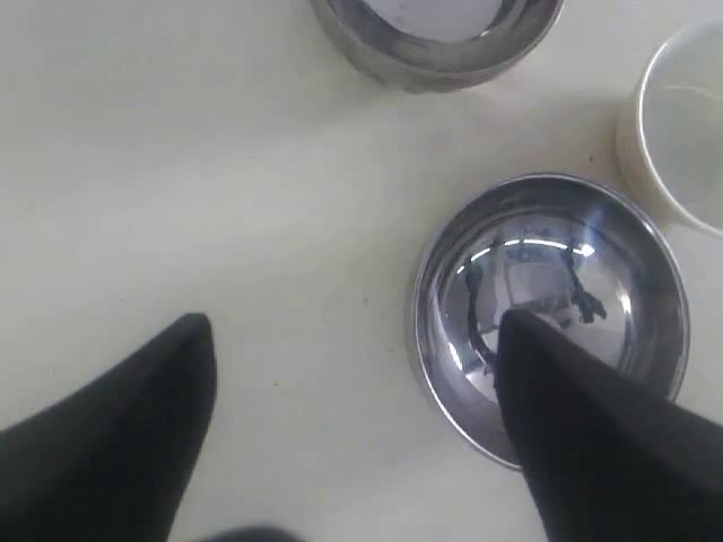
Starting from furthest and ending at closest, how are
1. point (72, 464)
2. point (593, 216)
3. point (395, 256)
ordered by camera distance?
point (395, 256) → point (593, 216) → point (72, 464)

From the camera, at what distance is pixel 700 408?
1.094 feet

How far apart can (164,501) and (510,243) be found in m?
0.21

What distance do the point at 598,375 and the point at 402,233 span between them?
9.17 inches

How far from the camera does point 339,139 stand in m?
0.32

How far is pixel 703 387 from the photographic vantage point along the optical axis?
0.34 m

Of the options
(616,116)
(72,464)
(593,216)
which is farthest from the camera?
(616,116)

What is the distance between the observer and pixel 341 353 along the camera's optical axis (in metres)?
0.30

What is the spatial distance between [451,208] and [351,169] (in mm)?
63

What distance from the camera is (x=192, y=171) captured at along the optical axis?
0.31m

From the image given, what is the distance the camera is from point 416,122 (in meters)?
0.33

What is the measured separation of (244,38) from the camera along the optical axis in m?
0.33

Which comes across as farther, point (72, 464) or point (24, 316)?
point (24, 316)

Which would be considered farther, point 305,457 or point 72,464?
point 305,457

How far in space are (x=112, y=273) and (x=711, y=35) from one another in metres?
0.37

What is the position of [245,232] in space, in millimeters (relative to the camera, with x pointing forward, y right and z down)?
(306, -63, -8)

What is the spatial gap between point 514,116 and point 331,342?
0.18 meters

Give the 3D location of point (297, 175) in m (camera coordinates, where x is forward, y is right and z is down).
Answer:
(0.316, -0.035, -0.040)

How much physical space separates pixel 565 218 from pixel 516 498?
15.5cm

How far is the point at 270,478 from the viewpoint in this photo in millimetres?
286

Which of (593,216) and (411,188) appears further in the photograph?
(411,188)

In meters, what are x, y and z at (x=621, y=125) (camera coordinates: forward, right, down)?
(0.336, 0.157, -0.072)

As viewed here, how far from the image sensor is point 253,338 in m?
0.30
